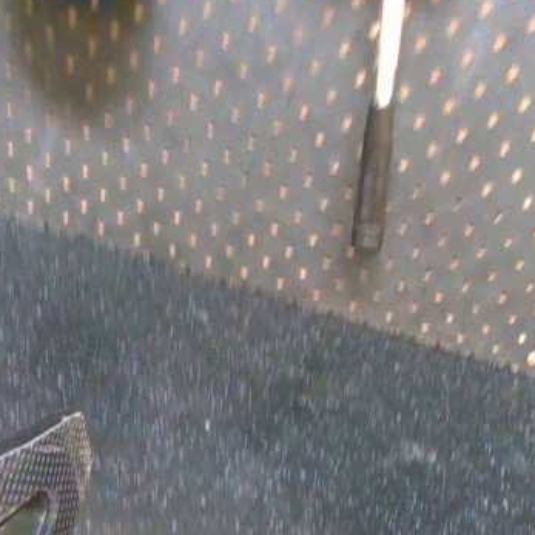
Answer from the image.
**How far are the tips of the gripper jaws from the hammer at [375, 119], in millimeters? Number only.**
199

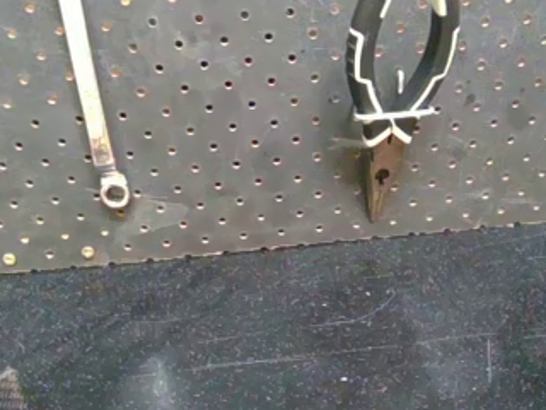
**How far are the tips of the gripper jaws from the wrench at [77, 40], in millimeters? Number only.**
265

